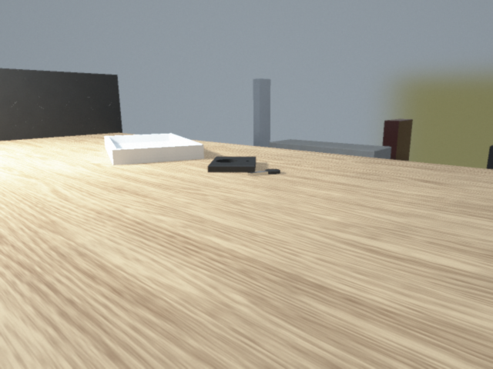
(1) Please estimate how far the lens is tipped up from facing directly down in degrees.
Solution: 77
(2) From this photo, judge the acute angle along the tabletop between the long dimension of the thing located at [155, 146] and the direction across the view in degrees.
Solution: 66
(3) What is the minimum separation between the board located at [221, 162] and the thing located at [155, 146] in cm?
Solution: 4.3
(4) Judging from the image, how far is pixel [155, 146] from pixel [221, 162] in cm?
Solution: 24.4
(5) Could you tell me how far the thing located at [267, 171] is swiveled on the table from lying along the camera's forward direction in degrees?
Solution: 74
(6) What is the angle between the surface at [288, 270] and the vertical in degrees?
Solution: 90
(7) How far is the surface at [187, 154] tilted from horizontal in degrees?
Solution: 90
